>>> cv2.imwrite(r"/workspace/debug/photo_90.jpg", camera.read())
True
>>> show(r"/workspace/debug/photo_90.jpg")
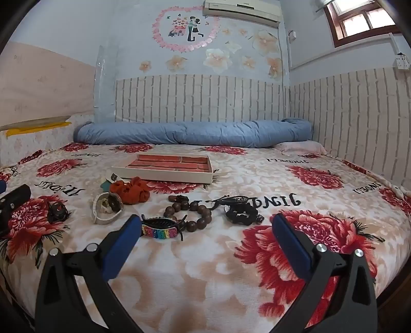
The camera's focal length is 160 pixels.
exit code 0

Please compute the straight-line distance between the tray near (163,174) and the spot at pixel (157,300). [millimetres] Roughly 370 millimetres
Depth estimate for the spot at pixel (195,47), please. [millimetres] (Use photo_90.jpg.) Roughly 1241 millimetres
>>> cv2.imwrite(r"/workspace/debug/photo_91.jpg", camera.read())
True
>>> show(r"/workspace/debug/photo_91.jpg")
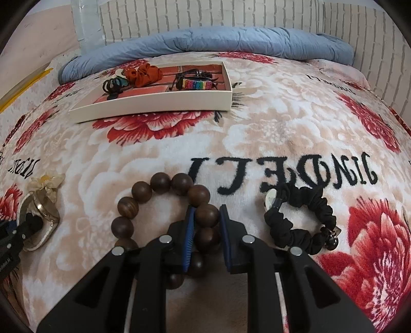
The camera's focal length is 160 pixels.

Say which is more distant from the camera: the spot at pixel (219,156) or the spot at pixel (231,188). The spot at pixel (219,156)
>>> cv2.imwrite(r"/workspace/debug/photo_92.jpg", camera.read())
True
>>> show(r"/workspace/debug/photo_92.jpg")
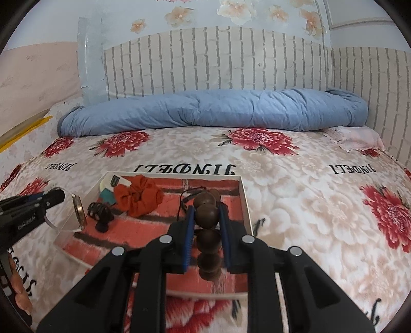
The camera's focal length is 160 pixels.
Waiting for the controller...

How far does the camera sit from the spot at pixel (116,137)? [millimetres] Roughly 666 millimetres
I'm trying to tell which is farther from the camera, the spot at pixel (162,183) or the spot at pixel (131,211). The spot at pixel (162,183)
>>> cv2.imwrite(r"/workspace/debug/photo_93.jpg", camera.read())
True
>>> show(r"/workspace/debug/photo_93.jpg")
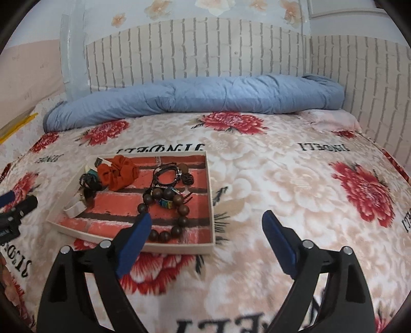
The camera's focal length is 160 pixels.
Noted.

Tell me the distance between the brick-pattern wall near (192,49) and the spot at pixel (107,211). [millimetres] Roughly 1110 millimetres
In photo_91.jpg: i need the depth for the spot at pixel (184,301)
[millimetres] Roughly 77 millimetres
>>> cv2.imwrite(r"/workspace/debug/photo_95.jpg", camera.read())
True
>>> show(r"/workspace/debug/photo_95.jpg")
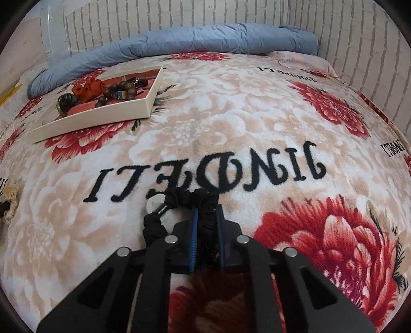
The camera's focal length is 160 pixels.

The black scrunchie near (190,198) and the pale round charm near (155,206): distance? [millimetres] Roughly 31 millimetres
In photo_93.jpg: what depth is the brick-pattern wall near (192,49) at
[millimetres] Roughly 874 millimetres
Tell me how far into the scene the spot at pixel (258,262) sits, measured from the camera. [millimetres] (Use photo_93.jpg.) Roughly 190 millimetres
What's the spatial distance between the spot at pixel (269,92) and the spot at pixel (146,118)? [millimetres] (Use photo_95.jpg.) Roughly 255 millimetres
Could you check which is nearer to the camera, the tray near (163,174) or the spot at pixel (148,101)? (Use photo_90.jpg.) The tray near (163,174)
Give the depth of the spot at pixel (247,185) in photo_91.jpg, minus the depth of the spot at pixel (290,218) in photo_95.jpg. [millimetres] 26 millimetres
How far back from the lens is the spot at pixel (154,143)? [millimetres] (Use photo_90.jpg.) Roughly 1080 millimetres
